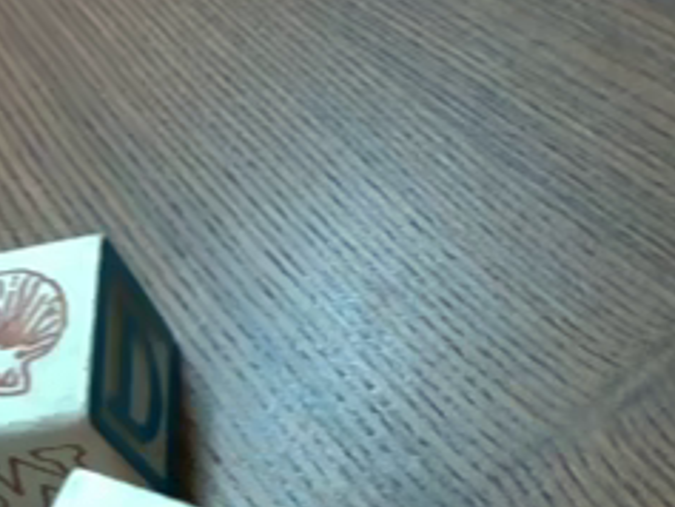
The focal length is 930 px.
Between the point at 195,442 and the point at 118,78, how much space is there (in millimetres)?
87

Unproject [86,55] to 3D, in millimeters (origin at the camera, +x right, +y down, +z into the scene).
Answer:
(-53, -42, 198)

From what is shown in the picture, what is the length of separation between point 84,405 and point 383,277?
0.056m

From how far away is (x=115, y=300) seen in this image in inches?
4.97

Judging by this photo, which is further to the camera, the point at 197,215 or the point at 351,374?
the point at 197,215

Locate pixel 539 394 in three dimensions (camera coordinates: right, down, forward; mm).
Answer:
(29, 20, 133)

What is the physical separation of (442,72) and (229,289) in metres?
0.057

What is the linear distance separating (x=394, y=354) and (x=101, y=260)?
0.151 feet

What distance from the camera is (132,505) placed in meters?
0.100

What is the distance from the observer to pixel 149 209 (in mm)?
169

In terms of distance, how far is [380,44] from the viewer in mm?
182

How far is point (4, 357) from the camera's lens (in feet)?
0.385

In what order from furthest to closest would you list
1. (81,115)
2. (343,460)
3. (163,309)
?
(81,115) > (163,309) > (343,460)

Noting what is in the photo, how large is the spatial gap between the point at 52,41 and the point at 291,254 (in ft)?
0.282

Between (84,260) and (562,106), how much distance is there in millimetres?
87

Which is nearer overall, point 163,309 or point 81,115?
point 163,309

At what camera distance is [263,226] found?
0.161 m

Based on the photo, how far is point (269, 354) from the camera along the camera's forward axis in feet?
0.478

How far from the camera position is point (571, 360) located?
0.441ft

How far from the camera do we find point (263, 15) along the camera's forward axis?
19.4 cm

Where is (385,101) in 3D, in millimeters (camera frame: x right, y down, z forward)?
(9, -28, 172)

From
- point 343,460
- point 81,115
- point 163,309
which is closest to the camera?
point 343,460
